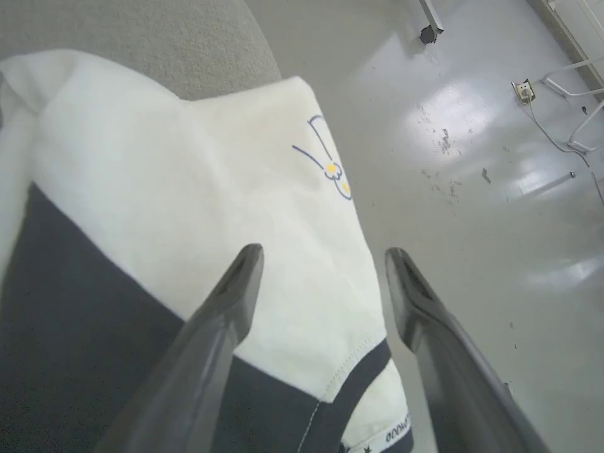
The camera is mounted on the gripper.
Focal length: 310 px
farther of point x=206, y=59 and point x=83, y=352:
Point x=206, y=59.
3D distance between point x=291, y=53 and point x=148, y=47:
72.4 centimeters.
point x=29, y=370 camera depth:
11.4 centimeters.
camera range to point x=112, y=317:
13.1 centimeters.
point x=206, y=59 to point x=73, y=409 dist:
21.0 centimeters.
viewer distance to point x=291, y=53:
82.1 centimeters.
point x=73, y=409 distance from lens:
11.8 centimeters.
